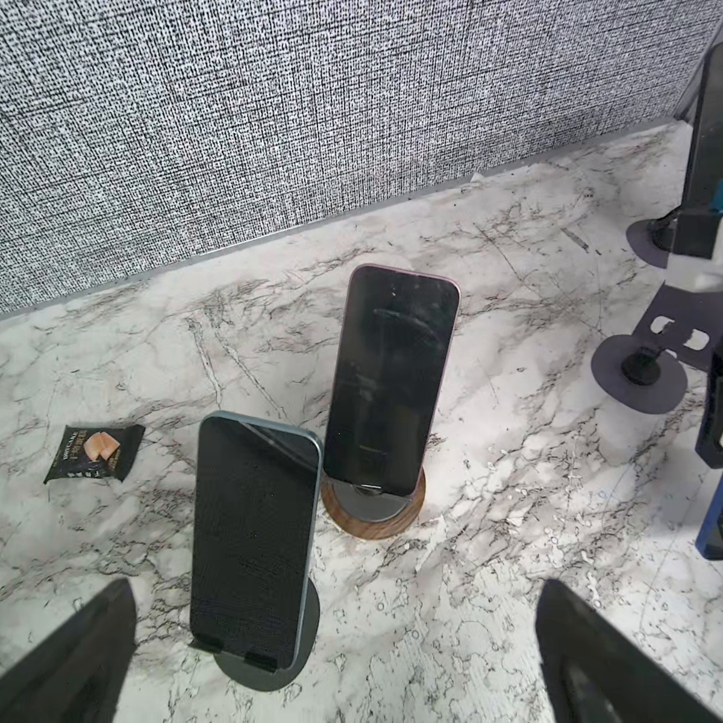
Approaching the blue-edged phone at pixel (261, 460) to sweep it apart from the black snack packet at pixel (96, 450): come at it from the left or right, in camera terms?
Left
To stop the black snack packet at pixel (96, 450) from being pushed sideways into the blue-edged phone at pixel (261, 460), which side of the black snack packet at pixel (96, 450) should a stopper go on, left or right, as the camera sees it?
Right
